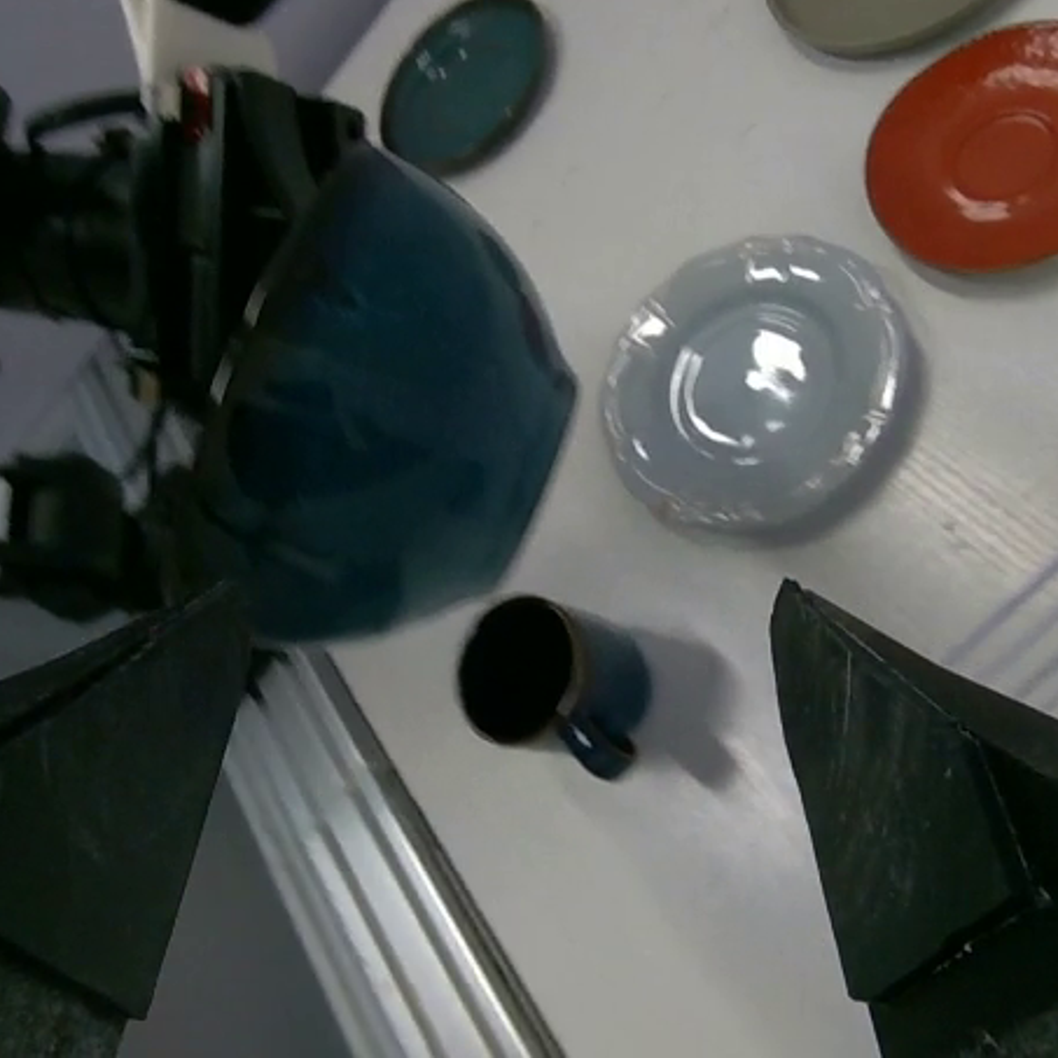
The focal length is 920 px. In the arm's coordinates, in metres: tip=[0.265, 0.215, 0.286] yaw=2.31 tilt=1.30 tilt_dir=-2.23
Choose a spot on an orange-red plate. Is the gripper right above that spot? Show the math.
Orange-red plate: at (1017, 145)
Going straight down, the gripper lands at: (903, 751)
Gap right in the picture ≈ 0.087 m
Gap up in the picture ≈ 0.251 m
Picture right, in the arm's axes = (cos(yaw), sin(yaw)) = (cos(2.31), sin(2.31)) = (-0.674, 0.739)
Picture up, in the arm's axes = (-sin(yaw), cos(yaw)) = (-0.739, -0.674)
Move = gap right · picture right + gap up · picture up = 0.087 · (-0.674, 0.739) + 0.251 · (-0.739, -0.674) = (-0.244, -0.105) m
New position = tip + move = (0.265, 0.215) + (-0.244, -0.105) = (0.021, 0.110) m
Distance to move = √((-0.244)² + (-0.105)²) = 0.266 m
Lined up (within 0.02 m)? 0.266 ≥ 0.02, so no
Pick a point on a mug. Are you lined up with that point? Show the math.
Mug: at (545, 666)
Going straight down, the gripper lands at: (903, 751)
Gap right in the picture ≈ -0.146 m
Gap up in the picture ≈ 0.044 m
Picture right, in the arm's axes = (cos(yaw), sin(yaw)) = (cos(2.31), sin(2.31)) = (-0.674, 0.739)
Picture up, in the arm's axes = (-sin(yaw), cos(yaw)) = (-0.739, -0.674)
Move = gap right · picture right + gap up · picture up = -0.146 · (-0.674, 0.739) + 0.044 · (-0.739, -0.674) = (0.066, -0.138) m
New position = tip + move = (0.265, 0.215) + (0.066, -0.138) = (0.331, 0.077) m
Distance to move = √(0.066² + (-0.138)²) = 0.153 m
Lined up (within 0.02 m)? 0.153 ≥ 0.02, so no
